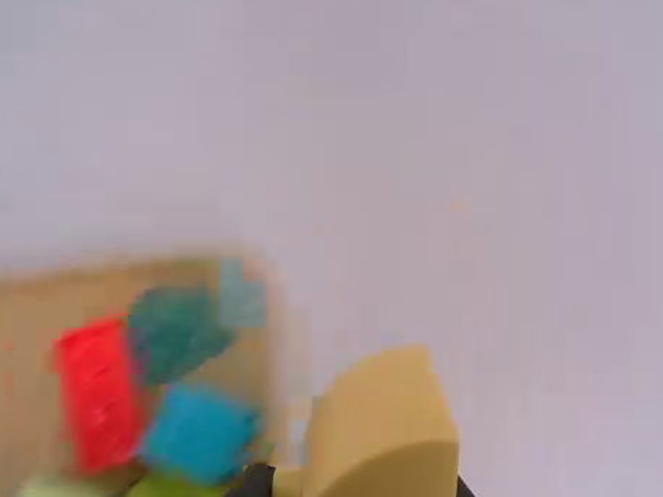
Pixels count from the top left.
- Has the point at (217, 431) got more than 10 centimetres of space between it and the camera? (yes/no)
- yes
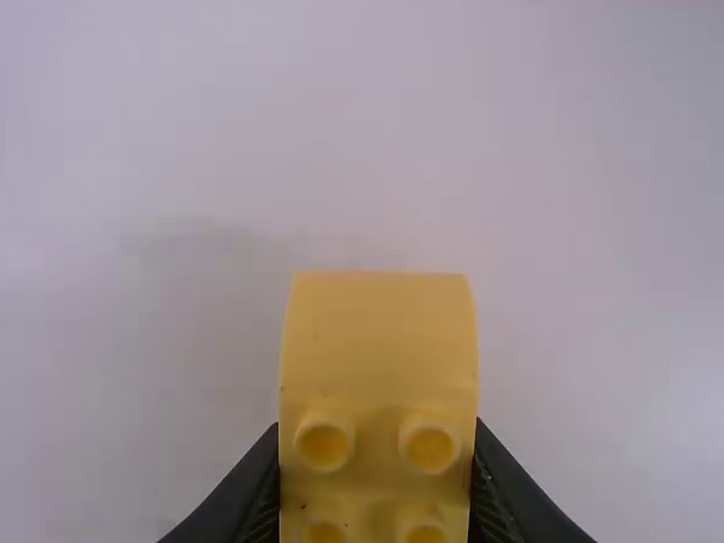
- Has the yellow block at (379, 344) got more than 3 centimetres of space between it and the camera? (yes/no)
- yes
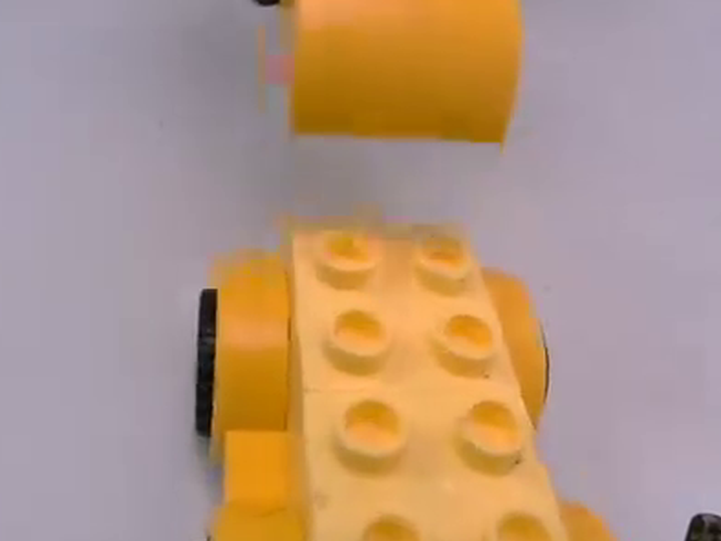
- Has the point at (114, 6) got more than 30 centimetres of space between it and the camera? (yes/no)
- no
